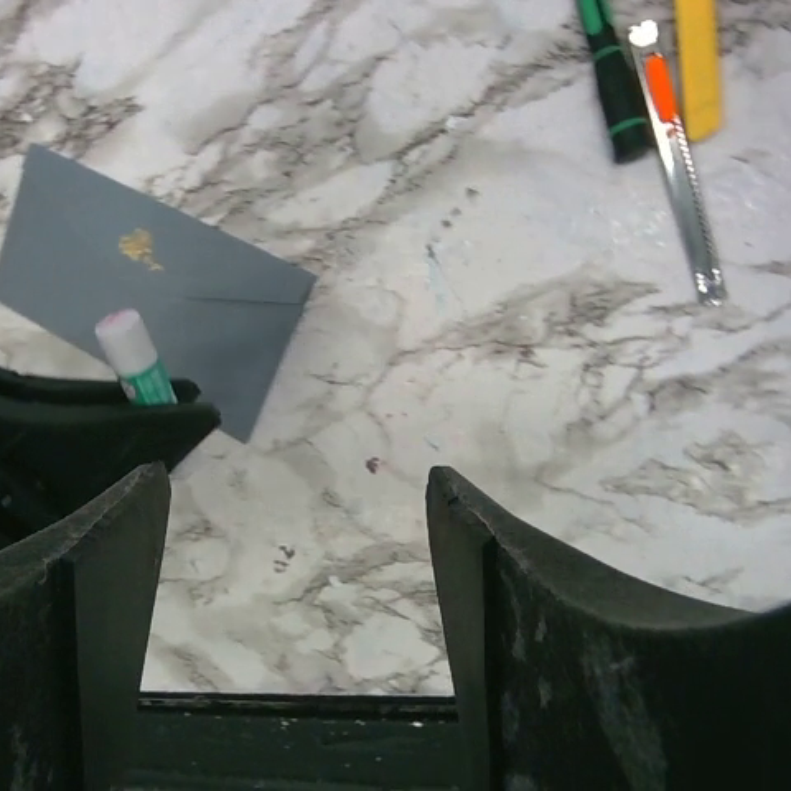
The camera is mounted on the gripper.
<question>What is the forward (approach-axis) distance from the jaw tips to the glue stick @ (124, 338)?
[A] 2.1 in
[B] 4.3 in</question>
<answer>[B]</answer>
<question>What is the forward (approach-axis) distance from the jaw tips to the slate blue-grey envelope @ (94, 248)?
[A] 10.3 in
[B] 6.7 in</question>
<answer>[A]</answer>
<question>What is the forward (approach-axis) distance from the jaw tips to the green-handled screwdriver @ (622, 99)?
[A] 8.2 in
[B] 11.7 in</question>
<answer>[A]</answer>
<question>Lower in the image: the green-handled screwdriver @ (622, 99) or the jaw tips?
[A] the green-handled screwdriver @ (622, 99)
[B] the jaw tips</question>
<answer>[B]</answer>
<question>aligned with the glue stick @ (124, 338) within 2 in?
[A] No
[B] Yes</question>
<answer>[A]</answer>
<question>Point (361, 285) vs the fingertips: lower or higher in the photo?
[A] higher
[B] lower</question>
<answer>[A]</answer>
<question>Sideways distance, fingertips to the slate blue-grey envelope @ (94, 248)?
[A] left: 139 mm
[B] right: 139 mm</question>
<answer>[A]</answer>
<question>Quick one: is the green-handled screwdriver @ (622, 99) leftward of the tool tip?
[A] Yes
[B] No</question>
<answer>[B]</answer>
